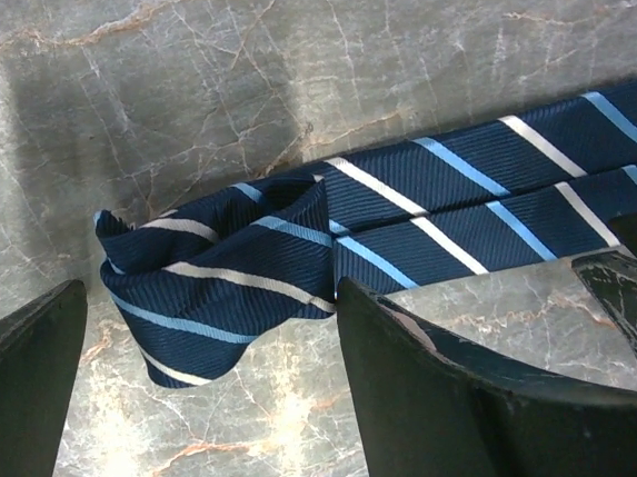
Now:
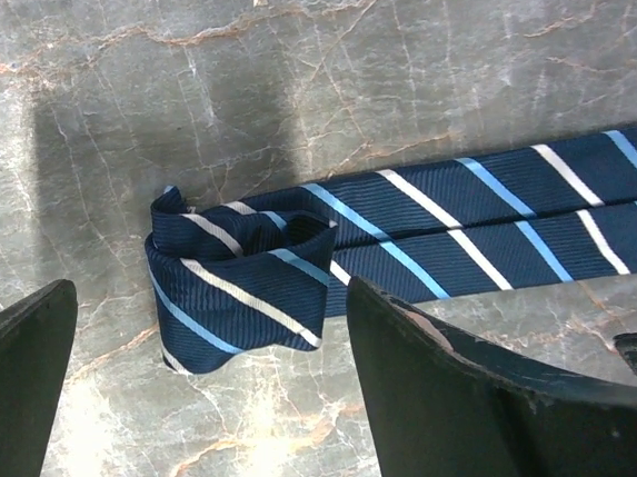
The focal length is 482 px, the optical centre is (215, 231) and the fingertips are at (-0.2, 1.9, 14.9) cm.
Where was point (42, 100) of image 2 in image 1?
out of view
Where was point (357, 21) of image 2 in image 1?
out of view
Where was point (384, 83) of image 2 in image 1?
[316, 64]
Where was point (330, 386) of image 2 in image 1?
[298, 384]
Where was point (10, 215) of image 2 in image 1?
out of view
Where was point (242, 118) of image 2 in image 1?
[160, 119]
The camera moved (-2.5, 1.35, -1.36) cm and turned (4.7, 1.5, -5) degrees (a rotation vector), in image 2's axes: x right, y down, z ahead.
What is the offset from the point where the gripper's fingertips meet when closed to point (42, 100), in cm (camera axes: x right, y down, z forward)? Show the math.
Match in image 1: out of view, so can't triangulate
Depth ≈ 14.1 cm
Right of the camera = (x − centre x) × depth / focal length = (42 − 215) × 14.1 / 482 = -5.1 cm
Down from the camera = (y − centre y) × depth / focal length = (100 − 231) × 14.1 / 482 = -3.8 cm
Offset = (right, down, depth) − fingertips = (-5.1, -3.8, 14.1) − (-0.2, 1.9, 14.9) = (-4.9, -5.7, -0.8) cm
If I closed now, would that point be between the fingertips? no
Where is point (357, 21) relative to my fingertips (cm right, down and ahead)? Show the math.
Match in image 1: out of view, so can't triangulate
Depth ≈ 14.2 cm
Right of the camera = (x − centre x) × depth / focal length = (357 − 215) × 14.2 / 482 = 4.2 cm
Down from the camera = (y − centre y) × depth / focal length = (21 − 231) × 14.2 / 482 = -6.2 cm
Offset = (right, down, depth) − fingertips = (4.2, -6.2, 14.2) − (-0.2, 1.9, 14.9) = (4.4, -8.1, -0.7) cm
If I closed now, would that point be between the fingertips? no
